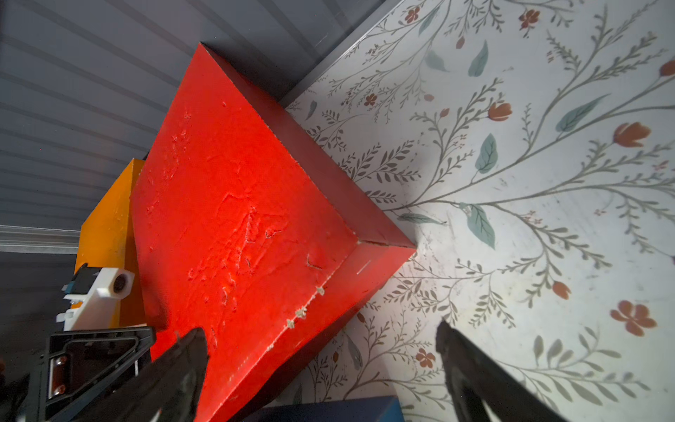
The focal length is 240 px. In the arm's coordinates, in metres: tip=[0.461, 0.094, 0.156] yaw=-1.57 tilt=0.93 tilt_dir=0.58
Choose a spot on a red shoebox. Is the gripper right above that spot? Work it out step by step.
Red shoebox: pixel (268, 247)
Where the gripper would land: (426, 308)
Error right in the picture ≈ -0.067 m
Error up in the picture ≈ 0.042 m
Picture right, in the arm's axes = (cos(yaw), sin(yaw)) = (cos(-1.57), sin(-1.57)) = (0.001, -1.000)
Picture up, in the arm's axes = (-sin(yaw), cos(yaw)) = (1.000, 0.001)
Move = error right × picture right + error up × picture up = -0.067 × (0.001, -1.000) + 0.042 × (1.000, 0.001) = (0.042, 0.067) m
Goal = tip + move = (0.461, 0.094) + (0.042, 0.067) = (0.503, 0.161) m
Distance to move = √(0.042² + 0.067²) = 0.079 m
Lined up (within 0.02 m)? 0.079 ≥ 0.02, so no
